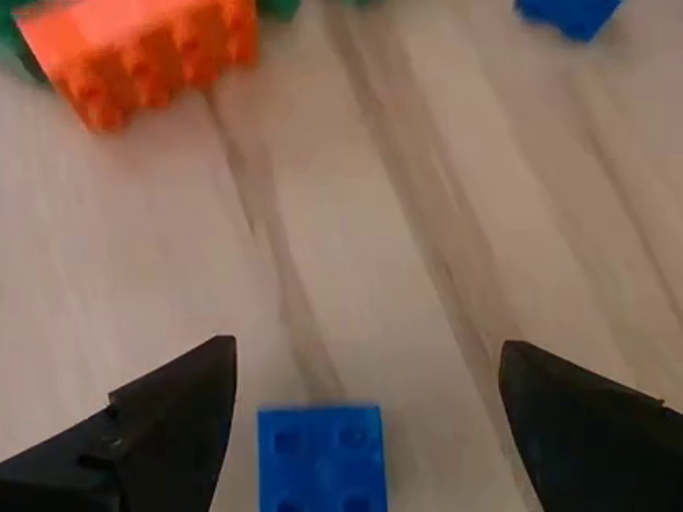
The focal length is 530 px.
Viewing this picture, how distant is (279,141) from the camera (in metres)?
0.173

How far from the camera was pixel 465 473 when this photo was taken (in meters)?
0.149

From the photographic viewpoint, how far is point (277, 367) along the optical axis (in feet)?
0.502

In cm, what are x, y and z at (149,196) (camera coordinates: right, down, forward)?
(-6.0, -1.9, 16.4)

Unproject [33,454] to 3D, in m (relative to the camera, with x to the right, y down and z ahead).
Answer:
(-0.036, 0.023, 0.060)

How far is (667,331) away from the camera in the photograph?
16.6 centimetres

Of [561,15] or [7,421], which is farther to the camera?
[561,15]

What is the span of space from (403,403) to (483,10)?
0.142 meters

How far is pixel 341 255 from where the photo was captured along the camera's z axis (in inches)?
6.46

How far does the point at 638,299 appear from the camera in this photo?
16.9cm

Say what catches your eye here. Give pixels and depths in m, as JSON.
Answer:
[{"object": "small blue block", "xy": [321, 475], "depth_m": 0.127}]

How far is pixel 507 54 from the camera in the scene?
0.190m

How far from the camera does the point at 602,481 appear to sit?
0.074m

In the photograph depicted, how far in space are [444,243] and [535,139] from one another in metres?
0.051

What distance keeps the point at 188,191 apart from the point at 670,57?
0.584 ft

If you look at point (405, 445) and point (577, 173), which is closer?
point (405, 445)

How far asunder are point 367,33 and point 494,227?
0.267 feet
